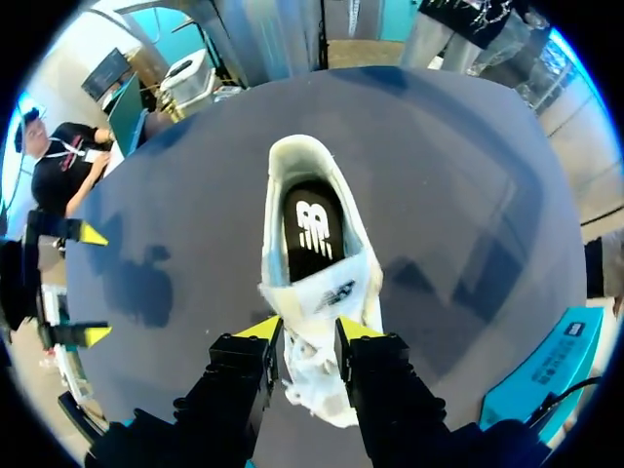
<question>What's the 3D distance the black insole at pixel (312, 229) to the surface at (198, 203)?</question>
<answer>7.4 inches</answer>
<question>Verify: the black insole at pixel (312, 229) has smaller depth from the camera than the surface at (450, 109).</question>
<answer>Yep</answer>
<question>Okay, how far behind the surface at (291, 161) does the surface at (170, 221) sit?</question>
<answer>4.7 inches</answer>
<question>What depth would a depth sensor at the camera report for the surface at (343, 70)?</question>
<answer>11.7 inches</answer>
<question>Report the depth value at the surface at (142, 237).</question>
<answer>10.7 inches</answer>
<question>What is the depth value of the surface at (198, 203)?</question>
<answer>10.6 inches</answer>
